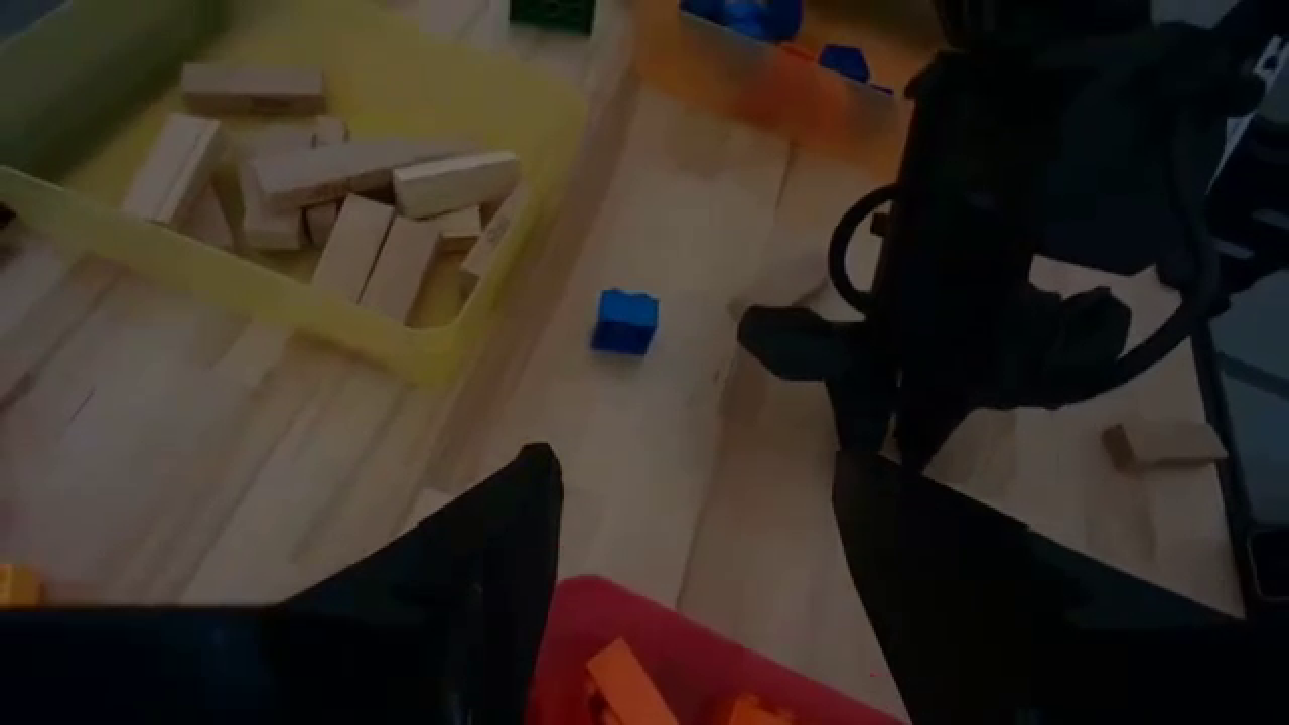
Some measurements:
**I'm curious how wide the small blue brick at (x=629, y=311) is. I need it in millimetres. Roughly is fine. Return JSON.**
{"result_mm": 31}

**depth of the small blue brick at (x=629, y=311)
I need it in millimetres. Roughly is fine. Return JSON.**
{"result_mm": 351}

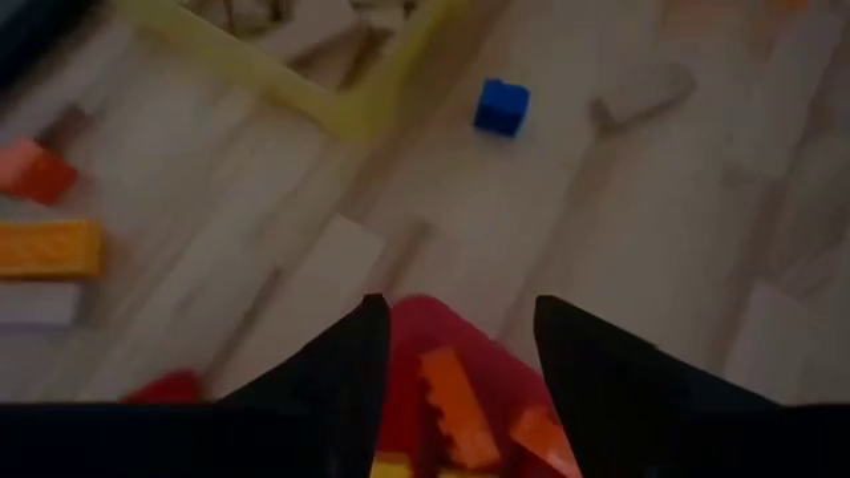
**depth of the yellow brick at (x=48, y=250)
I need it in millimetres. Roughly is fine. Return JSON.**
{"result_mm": 255}

